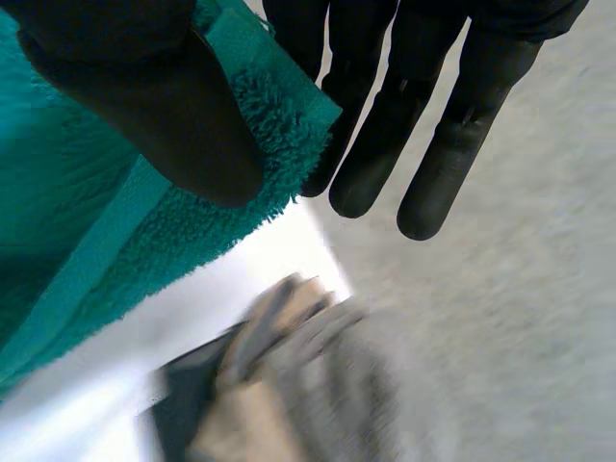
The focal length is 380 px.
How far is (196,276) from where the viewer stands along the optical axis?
37.8 centimetres

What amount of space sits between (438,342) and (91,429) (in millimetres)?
583

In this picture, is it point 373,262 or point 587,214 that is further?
point 373,262

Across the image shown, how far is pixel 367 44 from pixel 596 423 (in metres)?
0.750

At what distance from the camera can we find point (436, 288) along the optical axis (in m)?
0.662

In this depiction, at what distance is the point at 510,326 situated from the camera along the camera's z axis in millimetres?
623

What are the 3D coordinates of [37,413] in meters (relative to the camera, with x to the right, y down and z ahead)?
(-0.168, 0.117, 0.236)

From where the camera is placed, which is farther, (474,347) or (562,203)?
(474,347)

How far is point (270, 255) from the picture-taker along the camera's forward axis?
49.0 cm

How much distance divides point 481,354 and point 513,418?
12.7 cm

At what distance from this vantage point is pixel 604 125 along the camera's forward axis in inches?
19.86

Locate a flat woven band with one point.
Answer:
(87, 260)

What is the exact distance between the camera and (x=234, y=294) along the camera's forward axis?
410 millimetres

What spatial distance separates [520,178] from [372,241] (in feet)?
0.840

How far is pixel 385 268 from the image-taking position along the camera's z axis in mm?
696

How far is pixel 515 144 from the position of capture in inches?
21.88

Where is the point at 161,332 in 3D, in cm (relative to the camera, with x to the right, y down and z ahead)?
(-12.3, 9.0, 32.4)

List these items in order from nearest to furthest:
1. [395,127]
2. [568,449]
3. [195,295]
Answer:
[395,127] → [195,295] → [568,449]
